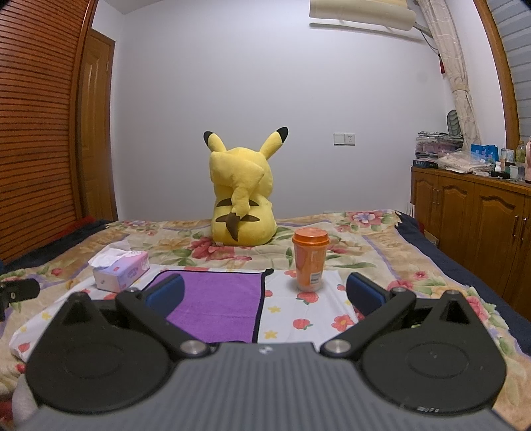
Query: Give your best guess for how wide the orange cup is. Tell me briefly.
Result: I'd put it at 6.4 cm.
Query: How long is the orange cup, measured along its longest visible side? Tell me briefly.
Result: It's 14.2 cm long.
Query: How far is it from the orange cup at column 310, row 241 over to the yellow plush toy at column 240, row 172? Tell me briefly.
Result: Looks like 39.8 cm.
Query: Given the tissue box and the yellow plush toy, return the one farther from the camera. Tell me briefly.
Result: Looks like the yellow plush toy.
